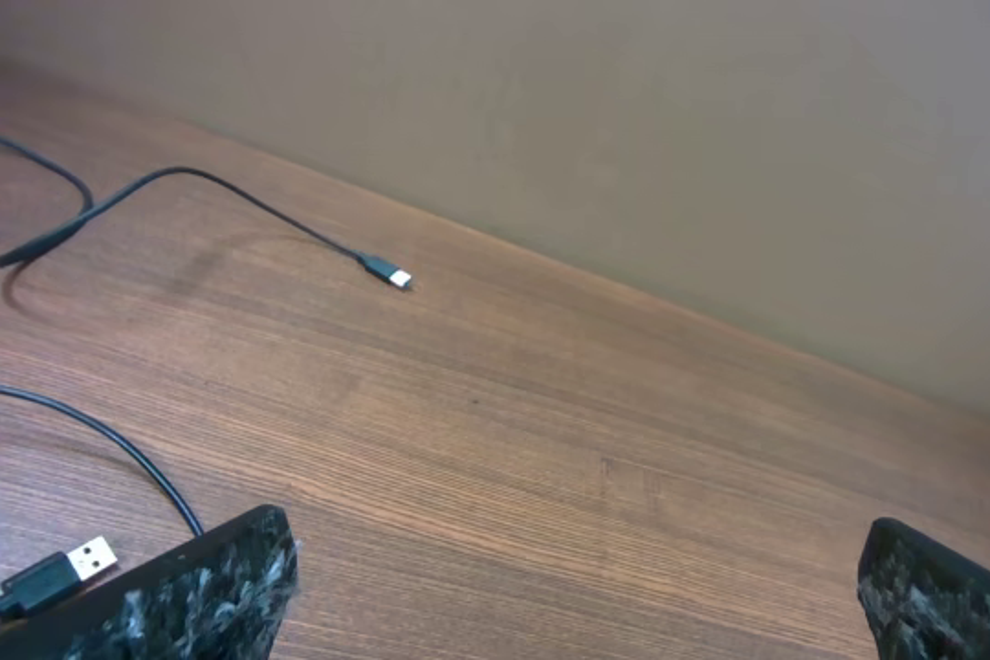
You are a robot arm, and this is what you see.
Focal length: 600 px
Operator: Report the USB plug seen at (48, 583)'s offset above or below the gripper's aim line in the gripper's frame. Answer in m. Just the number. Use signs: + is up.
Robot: -0.100
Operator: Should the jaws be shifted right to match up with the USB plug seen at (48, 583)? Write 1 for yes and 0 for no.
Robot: 0
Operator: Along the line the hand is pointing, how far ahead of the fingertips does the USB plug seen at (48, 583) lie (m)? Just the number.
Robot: 0.077
